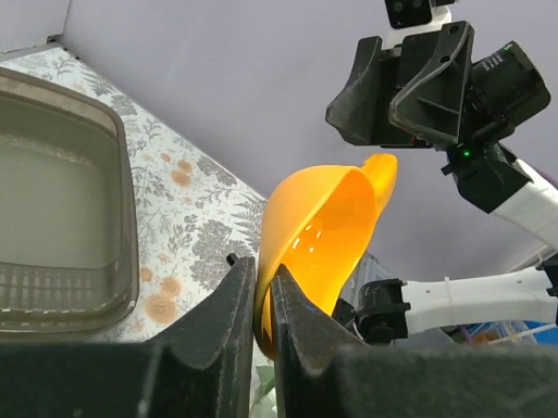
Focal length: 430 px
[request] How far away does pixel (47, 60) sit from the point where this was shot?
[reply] approx. 78.5 centimetres
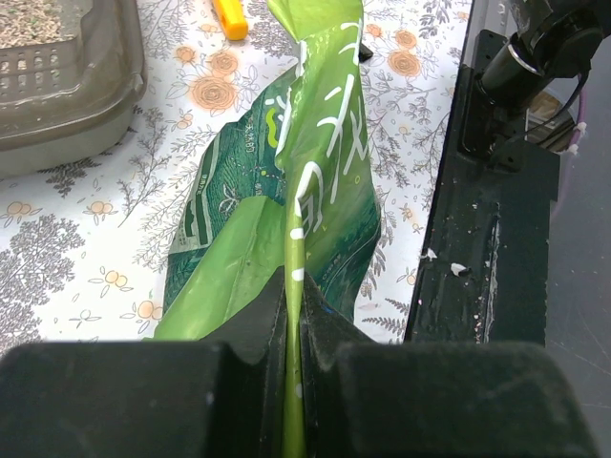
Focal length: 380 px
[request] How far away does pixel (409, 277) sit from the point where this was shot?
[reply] approx. 32.4 centimetres
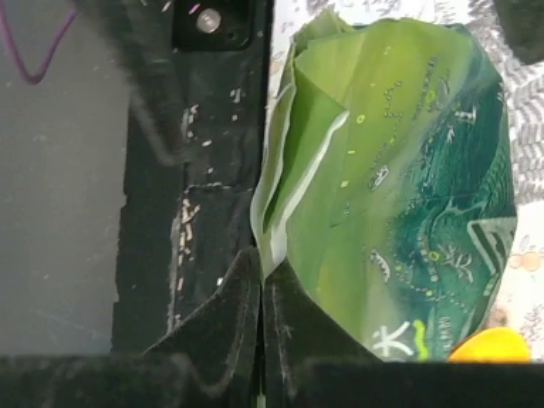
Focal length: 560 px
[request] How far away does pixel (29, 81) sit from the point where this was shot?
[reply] approx. 51.4 centimetres
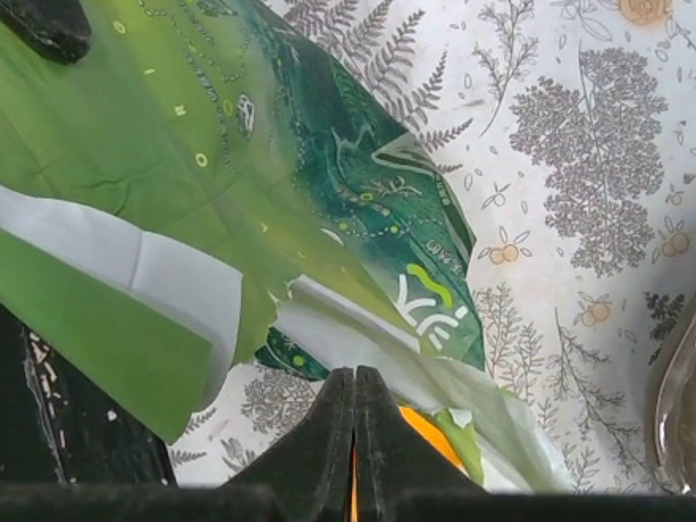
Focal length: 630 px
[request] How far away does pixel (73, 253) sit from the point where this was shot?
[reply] approx. 9.2 centimetres
